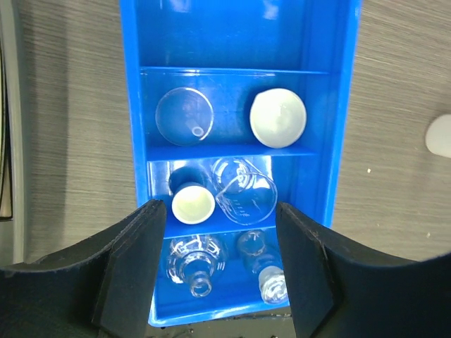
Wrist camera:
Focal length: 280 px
Along the camera's axes (x right, y up, z backward), how many meters is the small white cup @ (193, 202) from the gripper's fingertips in x, in y, and in z? Make each value positive if it lies on that axis's positive side of the fingertips.
(-0.032, -0.016, -0.152)
